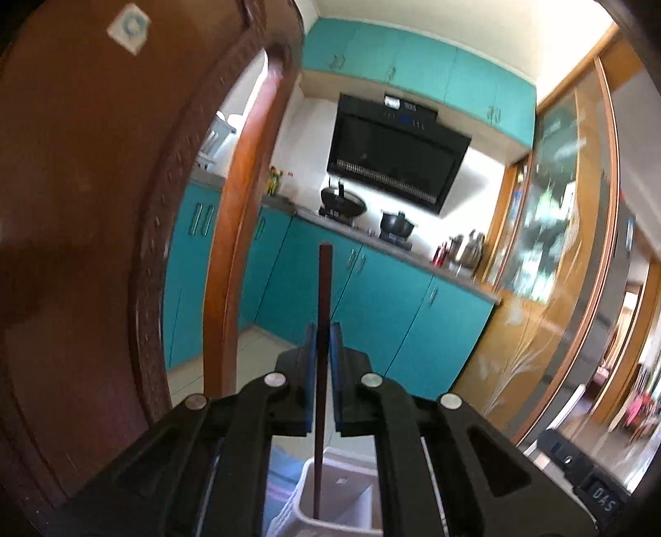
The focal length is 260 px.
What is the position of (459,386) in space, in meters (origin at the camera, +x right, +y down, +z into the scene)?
(0.744, 0.675, 1.219)

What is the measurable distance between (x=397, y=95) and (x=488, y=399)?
183.7cm

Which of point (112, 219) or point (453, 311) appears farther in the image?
point (453, 311)

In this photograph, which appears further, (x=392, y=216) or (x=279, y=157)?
(x=279, y=157)

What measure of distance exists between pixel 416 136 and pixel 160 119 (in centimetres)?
162.5

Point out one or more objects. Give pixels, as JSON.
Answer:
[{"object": "white basket", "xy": [304, 481]}, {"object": "dark brown chopstick", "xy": [323, 314]}]

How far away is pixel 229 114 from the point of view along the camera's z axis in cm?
119.1

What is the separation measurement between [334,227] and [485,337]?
3.484 ft

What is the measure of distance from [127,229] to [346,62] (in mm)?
1855

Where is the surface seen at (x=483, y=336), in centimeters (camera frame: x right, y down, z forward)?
(88.2, 38.7, 124.5)

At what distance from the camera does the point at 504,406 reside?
754mm

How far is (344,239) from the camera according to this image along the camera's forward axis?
4.443ft

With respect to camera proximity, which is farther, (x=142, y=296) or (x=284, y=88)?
(x=284, y=88)

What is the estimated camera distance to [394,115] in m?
1.369

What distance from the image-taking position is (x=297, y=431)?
65mm

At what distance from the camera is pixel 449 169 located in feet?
4.746

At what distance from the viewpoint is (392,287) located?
1.324 meters

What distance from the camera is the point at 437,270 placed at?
50.01 inches
